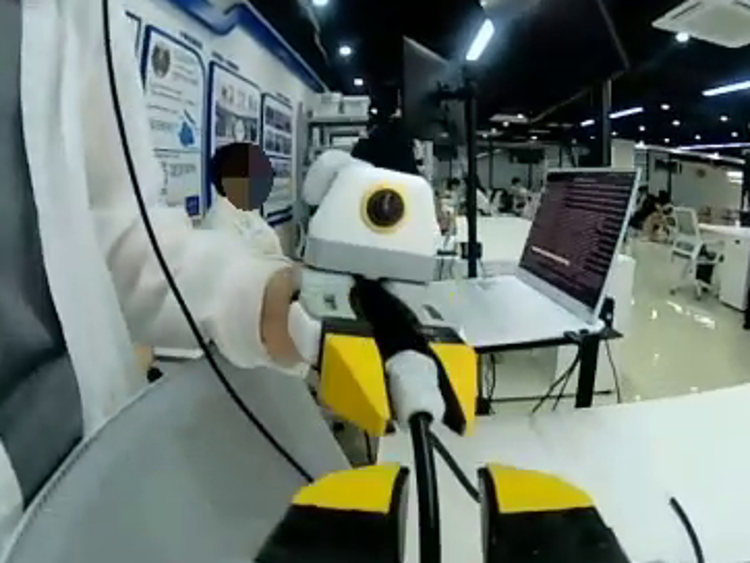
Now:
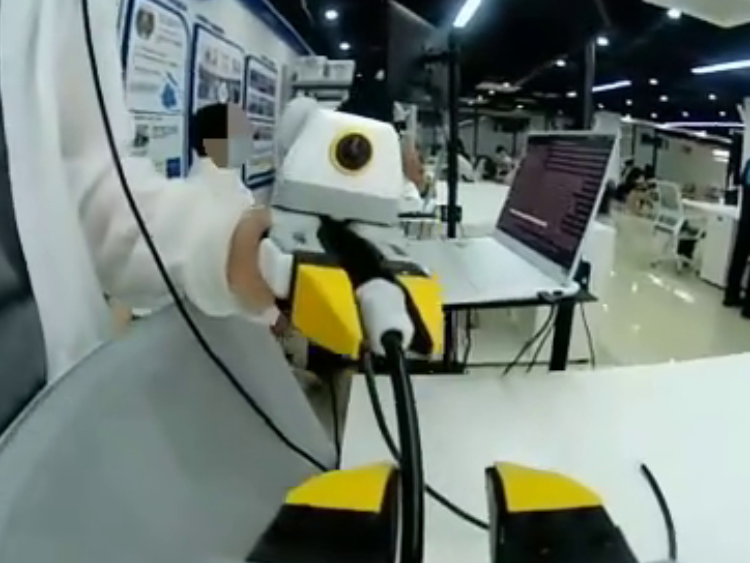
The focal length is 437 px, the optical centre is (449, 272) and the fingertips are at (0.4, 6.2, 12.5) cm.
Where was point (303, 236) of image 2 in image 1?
[334, 299]
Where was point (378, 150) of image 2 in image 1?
[410, 205]
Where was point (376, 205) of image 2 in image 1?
[408, 262]
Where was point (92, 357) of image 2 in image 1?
[126, 411]
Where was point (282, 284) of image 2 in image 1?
[311, 352]
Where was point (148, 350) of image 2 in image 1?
[181, 405]
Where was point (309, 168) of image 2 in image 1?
[340, 226]
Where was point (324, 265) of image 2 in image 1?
[353, 335]
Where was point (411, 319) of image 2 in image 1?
[442, 396]
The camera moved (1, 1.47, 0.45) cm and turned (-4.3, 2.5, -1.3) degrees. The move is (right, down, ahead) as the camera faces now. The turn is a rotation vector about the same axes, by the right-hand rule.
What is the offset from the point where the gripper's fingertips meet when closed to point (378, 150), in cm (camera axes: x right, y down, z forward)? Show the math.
In image 1: (410, 205)
Lens distortion: too large to triangulate
Depth by eye ≈ 25.6 cm
Right of the camera ≈ -4.4 cm
Down from the camera ≈ -7.4 cm
Offset = (right, down, depth) − fingertips = (-4.4, -7.4, 25.6) − (0.4, 6.2, 12.5) = (-4.8, -13.6, 13.1) cm
If I closed now, would that point be between the fingertips? no
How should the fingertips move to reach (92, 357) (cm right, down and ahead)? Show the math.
In image 1: (126, 411)
Lens distortion: too large to triangulate
Depth by eye ≈ 21.1 cm
Right of the camera ≈ -23.4 cm
Down from the camera ≈ 5.6 cm
Offset = (right, down, depth) − fingertips = (-23.4, 5.6, 21.1) − (0.4, 6.2, 12.5) = (-23.8, -0.6, 8.6) cm
If I closed now, would that point be between the fingertips? no
